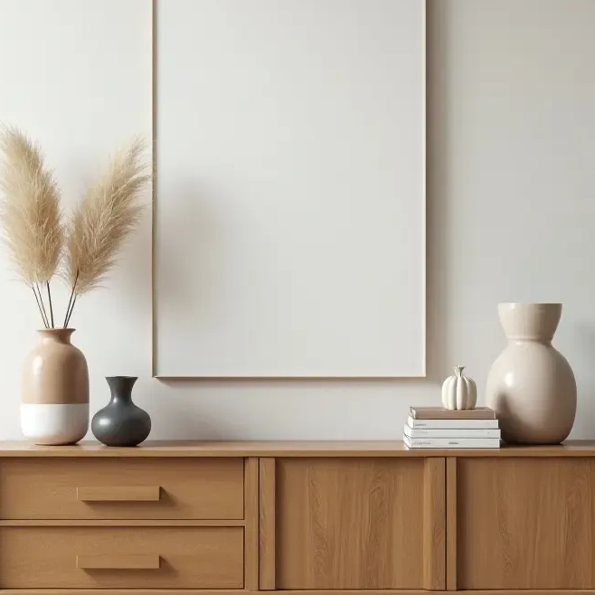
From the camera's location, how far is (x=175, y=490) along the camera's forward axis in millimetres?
2609

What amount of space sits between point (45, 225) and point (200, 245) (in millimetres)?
451

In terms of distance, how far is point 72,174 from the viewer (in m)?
2.93

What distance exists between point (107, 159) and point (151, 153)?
13 cm

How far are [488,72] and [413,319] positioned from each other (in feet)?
2.50

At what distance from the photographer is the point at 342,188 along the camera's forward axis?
2.91m

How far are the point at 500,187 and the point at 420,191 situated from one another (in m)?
0.24

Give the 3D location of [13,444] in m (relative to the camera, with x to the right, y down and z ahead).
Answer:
(-0.78, 0.40, 2.73)

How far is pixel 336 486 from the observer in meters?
2.60

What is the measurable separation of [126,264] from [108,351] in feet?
0.85

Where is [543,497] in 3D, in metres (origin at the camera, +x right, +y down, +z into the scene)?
(0.64, 0.52, 2.58)

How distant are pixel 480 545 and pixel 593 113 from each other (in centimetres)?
130

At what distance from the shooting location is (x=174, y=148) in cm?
292

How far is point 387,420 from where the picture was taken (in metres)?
2.91

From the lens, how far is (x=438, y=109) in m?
2.93

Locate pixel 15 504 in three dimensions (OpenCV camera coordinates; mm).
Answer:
(-735, 539, 2603)

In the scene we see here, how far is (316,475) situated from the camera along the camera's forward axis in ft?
8.54

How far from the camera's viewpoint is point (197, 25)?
2917 mm
